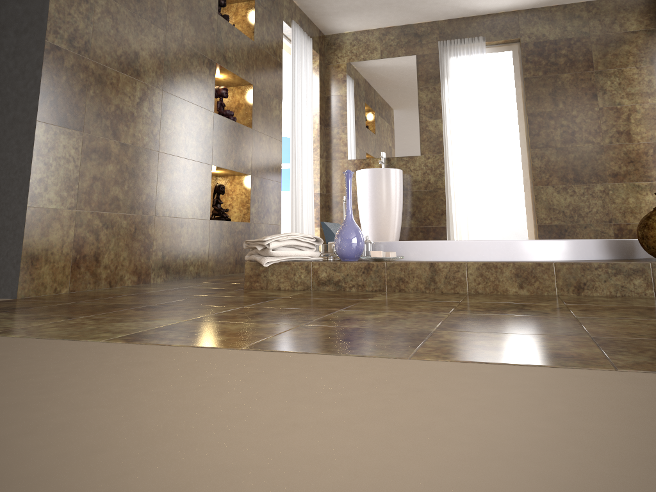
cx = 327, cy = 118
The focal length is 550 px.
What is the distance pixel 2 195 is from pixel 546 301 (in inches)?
85.1

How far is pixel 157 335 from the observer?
126 centimetres

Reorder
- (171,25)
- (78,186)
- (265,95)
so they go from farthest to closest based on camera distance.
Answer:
(265,95) → (171,25) → (78,186)

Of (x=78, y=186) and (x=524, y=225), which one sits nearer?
(x=78, y=186)

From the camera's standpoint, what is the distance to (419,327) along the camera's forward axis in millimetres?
1340

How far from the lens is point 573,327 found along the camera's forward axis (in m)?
1.33

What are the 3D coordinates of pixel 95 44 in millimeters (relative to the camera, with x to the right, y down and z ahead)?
(-1132, -360, 2691)

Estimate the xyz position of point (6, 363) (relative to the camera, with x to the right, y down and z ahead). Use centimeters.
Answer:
(-57, 43, 98)

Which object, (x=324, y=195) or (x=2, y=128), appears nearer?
(x=2, y=128)

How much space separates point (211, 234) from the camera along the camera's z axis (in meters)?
3.58

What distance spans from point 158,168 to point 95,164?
503 millimetres

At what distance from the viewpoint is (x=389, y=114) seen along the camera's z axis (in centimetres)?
582

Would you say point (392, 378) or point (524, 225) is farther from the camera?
point (524, 225)

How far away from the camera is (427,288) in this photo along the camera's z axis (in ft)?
7.48

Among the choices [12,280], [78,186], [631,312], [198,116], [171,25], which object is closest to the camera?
[631,312]

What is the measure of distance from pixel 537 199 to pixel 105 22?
13.5ft

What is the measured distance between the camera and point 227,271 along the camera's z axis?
3750mm

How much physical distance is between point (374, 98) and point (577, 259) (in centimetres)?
369

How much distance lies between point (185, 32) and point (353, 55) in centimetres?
287

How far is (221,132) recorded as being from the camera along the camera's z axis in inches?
150

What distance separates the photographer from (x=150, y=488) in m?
0.47

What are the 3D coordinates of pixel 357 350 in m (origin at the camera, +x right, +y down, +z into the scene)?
(0.06, 0.44, 1.06)

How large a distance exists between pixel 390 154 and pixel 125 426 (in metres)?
5.17
